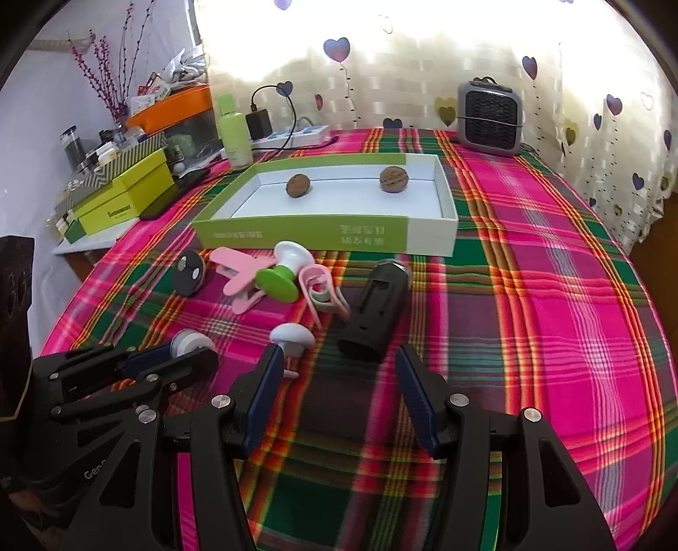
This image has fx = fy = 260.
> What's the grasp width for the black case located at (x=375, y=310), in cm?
2.5 centimetres.
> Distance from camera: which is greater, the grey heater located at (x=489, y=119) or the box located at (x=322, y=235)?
The grey heater.
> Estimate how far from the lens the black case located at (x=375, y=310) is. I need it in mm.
146 millimetres.
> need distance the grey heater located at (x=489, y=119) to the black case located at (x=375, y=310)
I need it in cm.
40.7 centimetres.
